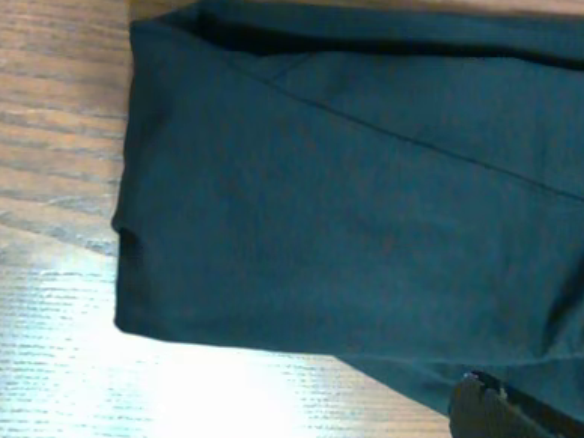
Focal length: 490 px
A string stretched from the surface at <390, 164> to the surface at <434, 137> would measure 24 mm.
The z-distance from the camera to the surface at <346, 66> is 226 mm.
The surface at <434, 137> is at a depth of 240 mm.
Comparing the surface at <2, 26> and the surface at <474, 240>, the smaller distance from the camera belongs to the surface at <2, 26>.
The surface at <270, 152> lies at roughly 223 mm from the camera.
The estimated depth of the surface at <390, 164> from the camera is 236 mm.
